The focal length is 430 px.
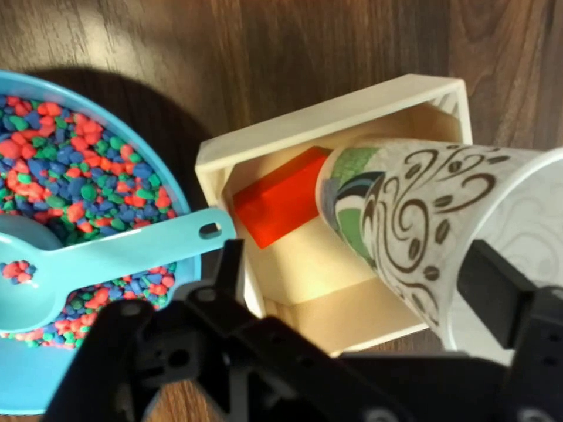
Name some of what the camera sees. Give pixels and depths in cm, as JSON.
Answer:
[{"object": "box", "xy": [330, 121], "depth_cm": 21.2}, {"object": "printed cup", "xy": [414, 198], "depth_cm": 16.0}, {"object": "scoop", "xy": [127, 249], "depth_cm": 19.3}]

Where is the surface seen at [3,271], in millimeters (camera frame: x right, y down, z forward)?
(-145, 32, 221)

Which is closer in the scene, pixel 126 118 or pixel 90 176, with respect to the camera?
pixel 90 176

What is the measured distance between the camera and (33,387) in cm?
23.3

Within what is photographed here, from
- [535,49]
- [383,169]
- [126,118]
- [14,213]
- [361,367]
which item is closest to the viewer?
[361,367]

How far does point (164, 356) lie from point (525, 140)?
27.1 centimetres

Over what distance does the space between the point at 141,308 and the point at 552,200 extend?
0.530ft

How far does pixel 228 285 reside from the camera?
0.125m

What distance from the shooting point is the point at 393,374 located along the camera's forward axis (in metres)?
0.090

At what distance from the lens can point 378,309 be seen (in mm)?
269

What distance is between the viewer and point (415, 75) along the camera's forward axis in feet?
0.826

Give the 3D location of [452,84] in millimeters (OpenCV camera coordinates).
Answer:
(79, -59, 202)

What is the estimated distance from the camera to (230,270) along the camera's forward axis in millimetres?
132

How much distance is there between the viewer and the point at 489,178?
0.138 metres

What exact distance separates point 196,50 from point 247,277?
12.8cm

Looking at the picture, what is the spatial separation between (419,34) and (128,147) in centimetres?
17.6

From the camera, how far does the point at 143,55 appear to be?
0.768 feet

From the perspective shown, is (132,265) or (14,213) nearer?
(132,265)
